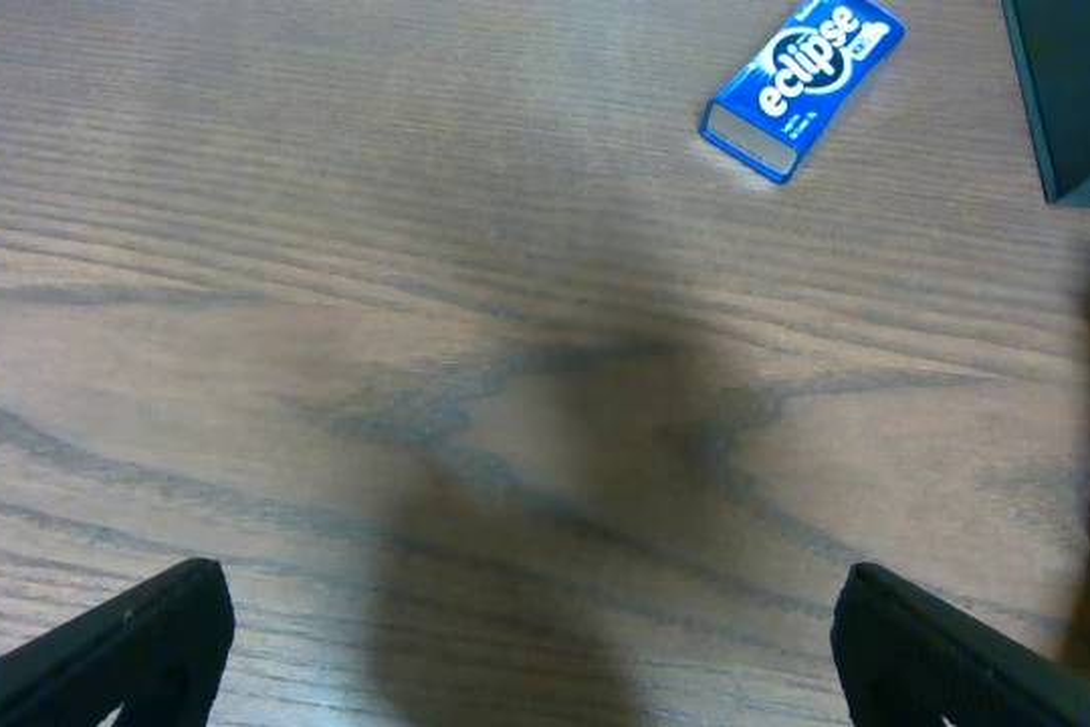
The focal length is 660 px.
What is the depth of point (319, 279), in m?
0.227
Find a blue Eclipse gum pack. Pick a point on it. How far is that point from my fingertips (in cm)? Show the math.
Where the fingertips would meet: at (522, 597), depth ≈ 9.5 cm
Blue Eclipse gum pack: at (768, 118), depth ≈ 22.6 cm
Ahead = object depth − fingertip depth = 22.6 − 9.5 = 13.1 cm
Right of the fingertips ≈ 8.4 cm
Down from the fingertips ≈ -12.0 cm
Total distance = √(ahead² + right² + down²) = √(13.1² + 8.4² + (-12.0)²) = 19.7 cm
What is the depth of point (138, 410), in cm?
21.0
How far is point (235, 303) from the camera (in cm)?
22.4
